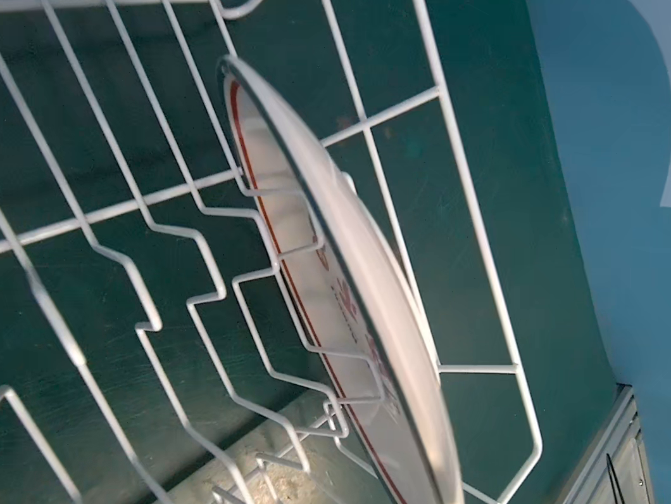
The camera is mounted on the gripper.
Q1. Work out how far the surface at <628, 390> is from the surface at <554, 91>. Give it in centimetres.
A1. Around 39.7 cm.

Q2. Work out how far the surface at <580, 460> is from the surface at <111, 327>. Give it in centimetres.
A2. Around 53.7 cm.

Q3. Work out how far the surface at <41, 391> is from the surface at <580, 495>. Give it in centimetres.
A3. Around 54.9 cm.

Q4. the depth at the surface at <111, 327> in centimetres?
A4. That's 21.4 cm.

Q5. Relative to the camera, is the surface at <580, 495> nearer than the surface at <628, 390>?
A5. Yes

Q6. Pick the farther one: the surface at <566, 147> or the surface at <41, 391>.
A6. I think the surface at <566, 147>.

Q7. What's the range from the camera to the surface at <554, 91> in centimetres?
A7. 47.4 cm, roughly.

